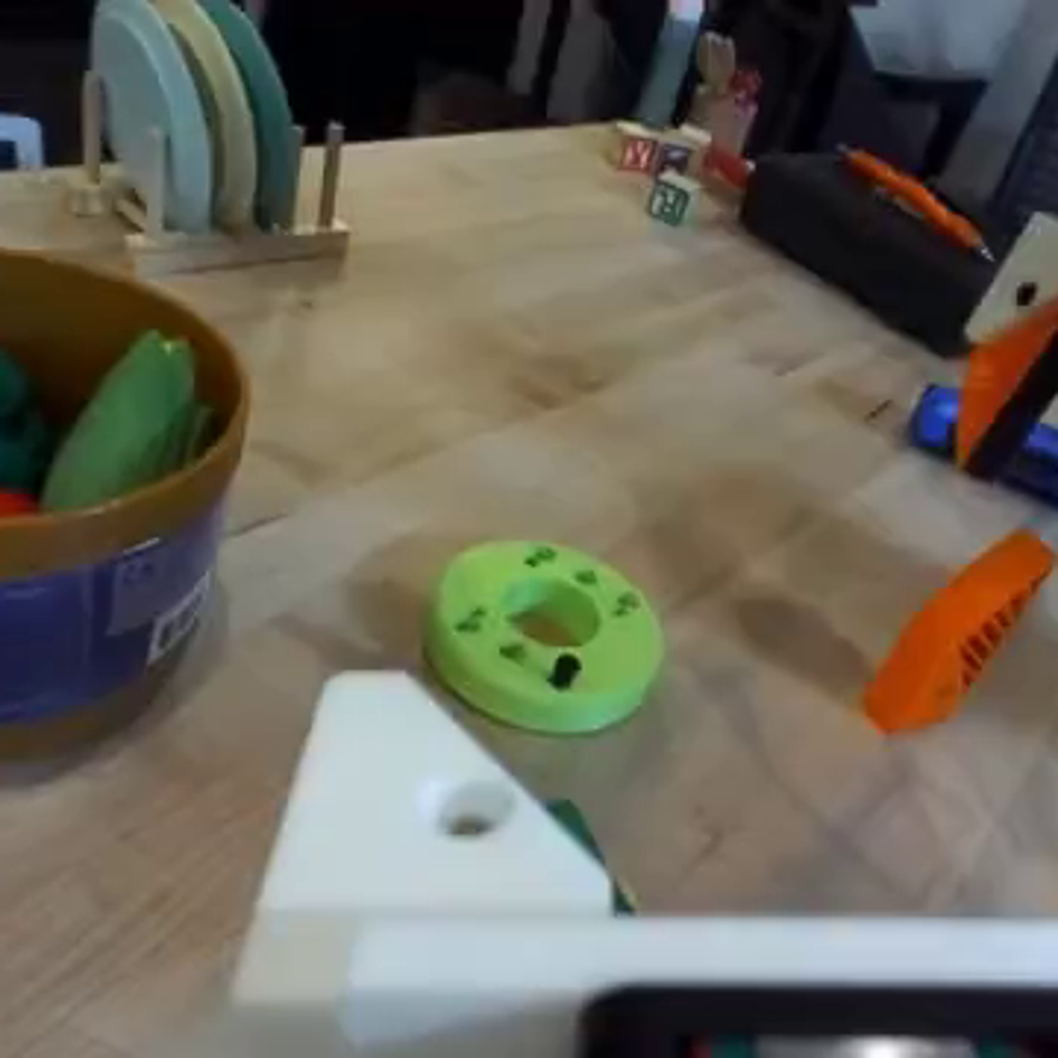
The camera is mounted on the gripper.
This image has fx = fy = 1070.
The width of the green disc at pixel x=542, y=621 is 8.6 centimeters.
The distance from the camera to the green disc at pixel x=542, y=621 is 42.6 centimeters.
